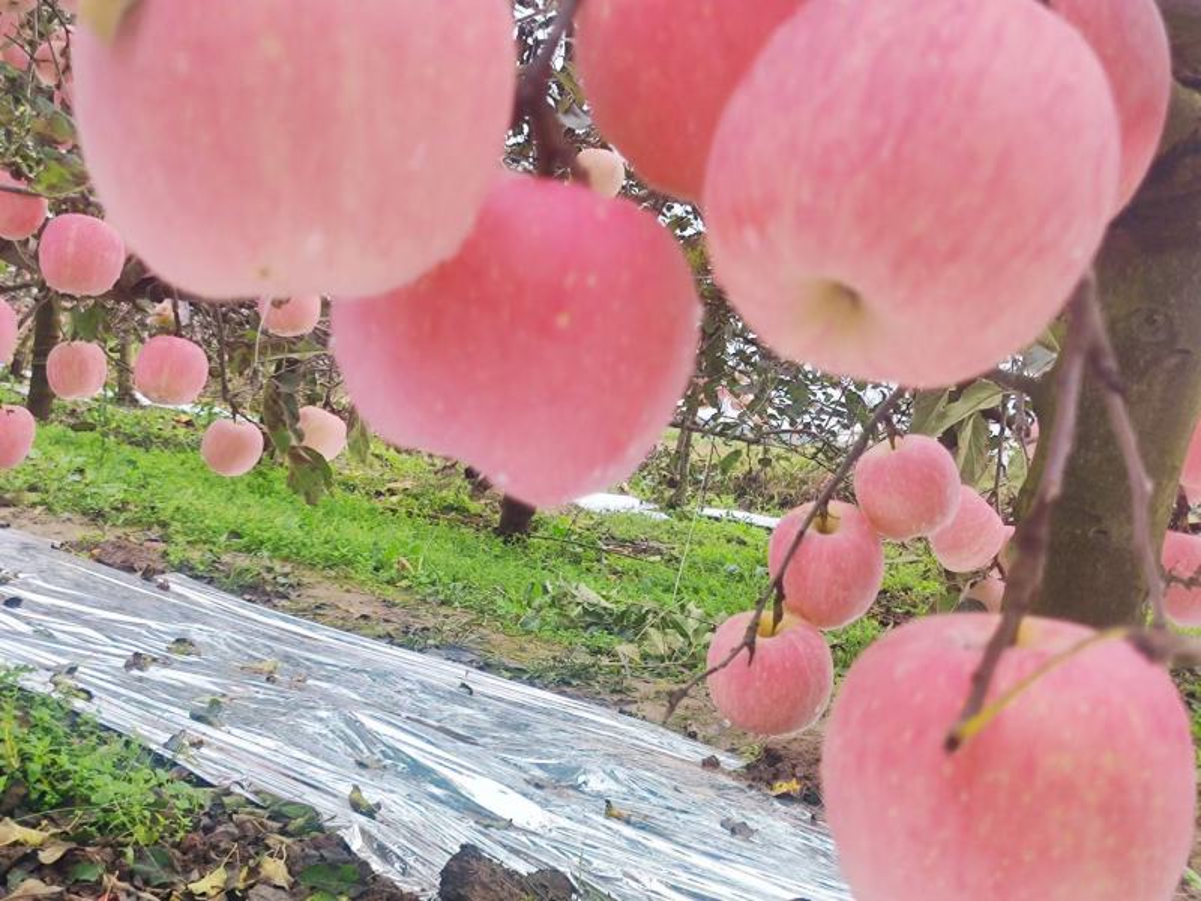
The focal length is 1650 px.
How far is the brown tree trunk at pixel x=39, y=358 to the red apple at pixel x=533, y=344? Answer in a sentence.
A straight line from the brown tree trunk at pixel x=39, y=358 to the red apple at pixel x=533, y=344 would be 155 cm long.
Which is at less depth: the red apple at pixel x=533, y=344 or the brown tree trunk at pixel x=39, y=358? Answer in a sentence.
The nearer to the camera, of the red apple at pixel x=533, y=344 and the brown tree trunk at pixel x=39, y=358, is the red apple.
For a 10 cm opening, is the red apple at pixel x=533, y=344 narrow enough? Answer yes or no.
yes
